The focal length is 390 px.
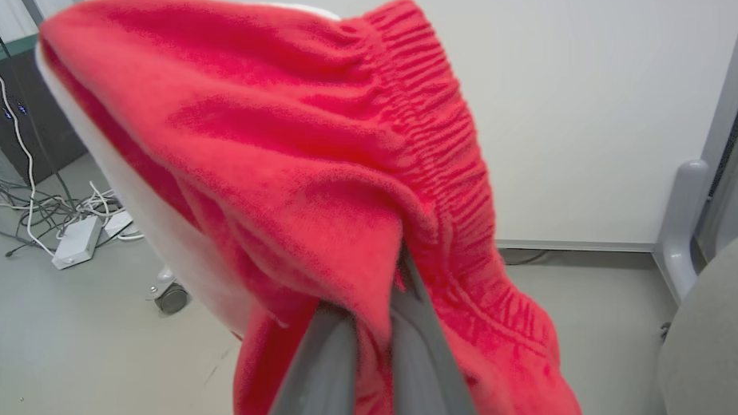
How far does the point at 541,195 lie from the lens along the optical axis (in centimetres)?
66.1

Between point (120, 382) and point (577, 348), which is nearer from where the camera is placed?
point (577, 348)

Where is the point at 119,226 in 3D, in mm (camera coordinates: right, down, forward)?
(-753, 57, 1183)

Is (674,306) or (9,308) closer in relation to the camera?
(674,306)

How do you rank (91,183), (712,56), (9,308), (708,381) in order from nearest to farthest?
1. (708,381)
2. (712,56)
3. (9,308)
4. (91,183)

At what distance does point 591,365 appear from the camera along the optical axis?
0.58 metres

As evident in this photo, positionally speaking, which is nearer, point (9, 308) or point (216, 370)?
point (216, 370)

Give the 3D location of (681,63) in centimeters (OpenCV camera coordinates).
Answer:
(41.1, -19.1, 49.7)

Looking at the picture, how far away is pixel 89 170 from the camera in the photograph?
64.37 inches

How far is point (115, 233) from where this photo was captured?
3.798 feet

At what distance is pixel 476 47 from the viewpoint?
1.821 feet

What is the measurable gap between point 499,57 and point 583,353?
475 millimetres

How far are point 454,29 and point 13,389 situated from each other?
3.419 feet

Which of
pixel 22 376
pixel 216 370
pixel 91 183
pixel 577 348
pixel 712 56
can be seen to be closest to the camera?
pixel 712 56

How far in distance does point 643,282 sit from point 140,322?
101.6 centimetres

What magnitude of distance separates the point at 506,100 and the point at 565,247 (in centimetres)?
30.8

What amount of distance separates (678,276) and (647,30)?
0.39 metres

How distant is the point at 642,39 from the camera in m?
0.49

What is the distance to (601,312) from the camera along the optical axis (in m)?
0.66

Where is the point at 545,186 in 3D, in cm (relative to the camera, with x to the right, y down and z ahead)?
(29.5, -3.6, 64.9)

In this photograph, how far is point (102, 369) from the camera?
74.5 centimetres

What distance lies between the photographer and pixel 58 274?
1045 millimetres

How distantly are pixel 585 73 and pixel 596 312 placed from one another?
0.40m
